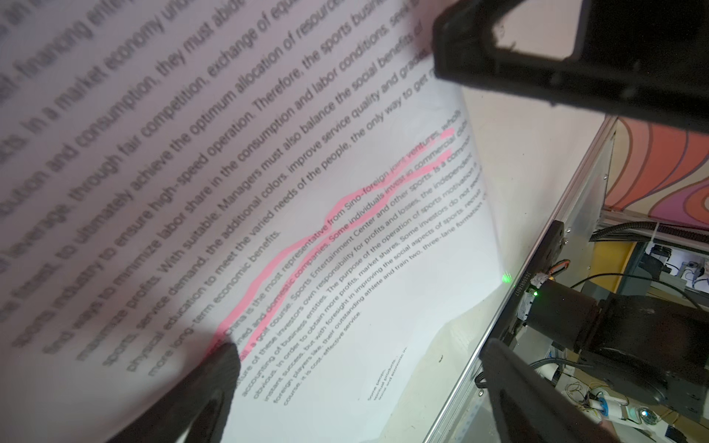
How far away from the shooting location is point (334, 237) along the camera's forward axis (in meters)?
0.11

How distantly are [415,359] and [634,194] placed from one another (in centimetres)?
57.6

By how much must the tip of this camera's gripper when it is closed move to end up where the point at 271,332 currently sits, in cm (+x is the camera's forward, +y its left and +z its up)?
(0.9, 3.5, 0.6)

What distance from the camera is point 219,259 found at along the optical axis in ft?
0.27

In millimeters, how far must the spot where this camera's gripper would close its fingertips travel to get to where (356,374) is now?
63

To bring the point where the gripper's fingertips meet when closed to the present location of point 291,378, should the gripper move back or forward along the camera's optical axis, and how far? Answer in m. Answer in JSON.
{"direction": "forward", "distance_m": 0.024}

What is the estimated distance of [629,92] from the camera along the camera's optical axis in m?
0.06

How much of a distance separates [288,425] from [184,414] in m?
0.08

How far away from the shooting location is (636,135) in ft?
1.27

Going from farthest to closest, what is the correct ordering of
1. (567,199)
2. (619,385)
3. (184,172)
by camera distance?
(567,199) > (619,385) > (184,172)

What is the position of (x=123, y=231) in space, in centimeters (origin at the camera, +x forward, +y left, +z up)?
(6.6, 6.2, -0.3)

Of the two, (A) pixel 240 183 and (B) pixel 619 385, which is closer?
(A) pixel 240 183

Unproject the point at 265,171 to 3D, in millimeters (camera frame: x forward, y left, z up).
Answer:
(82, 30, 14)

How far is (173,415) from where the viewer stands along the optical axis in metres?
0.06

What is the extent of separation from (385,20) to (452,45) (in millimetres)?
27

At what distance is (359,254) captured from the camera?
0.387 ft

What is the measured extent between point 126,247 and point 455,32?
106mm

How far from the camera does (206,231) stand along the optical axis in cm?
7.7

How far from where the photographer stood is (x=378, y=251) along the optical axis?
0.408 feet

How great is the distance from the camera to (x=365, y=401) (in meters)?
0.16

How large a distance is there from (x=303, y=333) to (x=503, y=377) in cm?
8.0

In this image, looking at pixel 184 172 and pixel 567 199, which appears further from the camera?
pixel 567 199

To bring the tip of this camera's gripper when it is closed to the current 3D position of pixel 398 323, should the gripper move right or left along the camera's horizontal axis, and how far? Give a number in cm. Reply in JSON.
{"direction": "right", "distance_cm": 2.8}

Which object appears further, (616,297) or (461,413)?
(461,413)

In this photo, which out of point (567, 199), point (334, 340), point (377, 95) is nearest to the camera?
point (377, 95)

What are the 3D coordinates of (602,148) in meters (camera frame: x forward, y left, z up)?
(0.376, -0.375, 0.098)

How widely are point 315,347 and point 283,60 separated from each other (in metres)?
0.11
